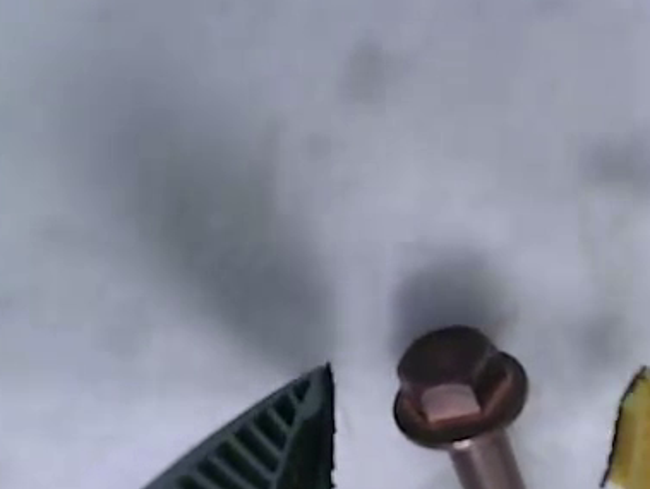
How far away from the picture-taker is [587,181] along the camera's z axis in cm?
11.2

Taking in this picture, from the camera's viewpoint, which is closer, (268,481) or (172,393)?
(268,481)

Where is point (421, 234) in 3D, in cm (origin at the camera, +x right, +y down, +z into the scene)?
(1.4, -0.2, 11.4)

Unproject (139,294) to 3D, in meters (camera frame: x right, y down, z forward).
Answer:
(-0.027, 0.007, 0.118)

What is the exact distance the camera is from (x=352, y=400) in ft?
0.410

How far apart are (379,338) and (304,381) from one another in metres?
0.014

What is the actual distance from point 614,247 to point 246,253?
5.6cm

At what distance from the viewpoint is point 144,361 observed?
122mm

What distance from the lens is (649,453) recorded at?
100 millimetres

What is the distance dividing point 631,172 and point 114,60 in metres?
0.074

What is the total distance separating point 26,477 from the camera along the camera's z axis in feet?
0.426

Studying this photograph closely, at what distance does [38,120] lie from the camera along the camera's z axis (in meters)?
0.108

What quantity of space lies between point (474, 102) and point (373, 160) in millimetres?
16

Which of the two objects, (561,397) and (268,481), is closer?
(268,481)

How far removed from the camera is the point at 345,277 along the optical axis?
0.117 m

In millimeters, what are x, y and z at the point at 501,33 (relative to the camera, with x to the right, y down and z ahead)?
(24, -28, 104)

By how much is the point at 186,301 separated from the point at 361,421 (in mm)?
35

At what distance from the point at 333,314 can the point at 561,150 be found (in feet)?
0.138

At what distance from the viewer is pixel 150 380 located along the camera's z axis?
0.404 ft

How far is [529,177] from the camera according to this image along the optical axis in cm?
11.1
